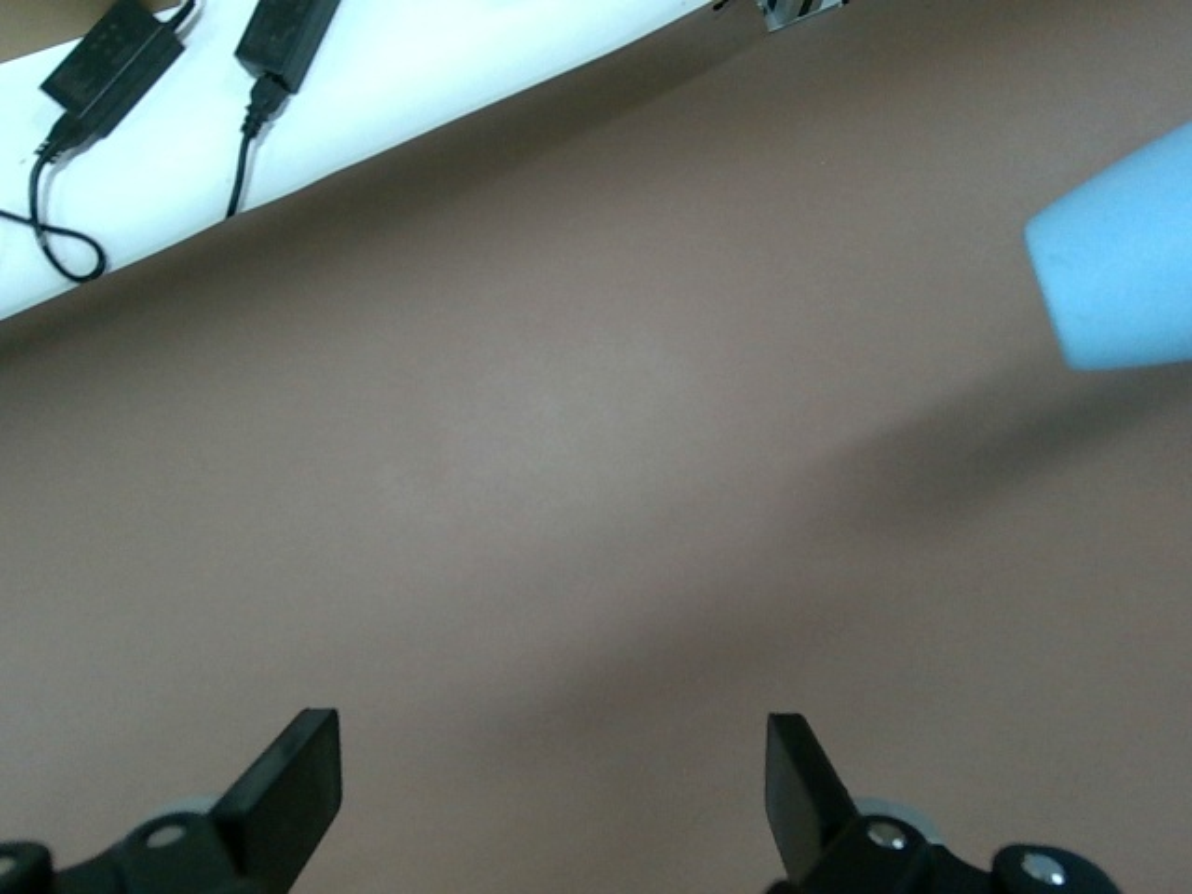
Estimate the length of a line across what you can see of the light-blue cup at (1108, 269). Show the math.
Actual size ≈ 6.1 cm
Edges: (1108, 170), (1108, 367)
Apparent size = 367 - 170 = 197 px
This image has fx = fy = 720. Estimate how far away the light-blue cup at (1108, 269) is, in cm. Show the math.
Distance from the camera = focal length × actual size / apparent size = 720 × 6.1 / 197 = 22.3 cm
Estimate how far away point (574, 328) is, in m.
0.578
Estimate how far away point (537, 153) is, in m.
0.585
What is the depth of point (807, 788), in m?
0.117
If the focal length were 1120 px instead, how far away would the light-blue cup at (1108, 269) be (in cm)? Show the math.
Distance from the camera = focal length × actual size / apparent size = 1120 × 6.1 / 197 = 34.7 cm
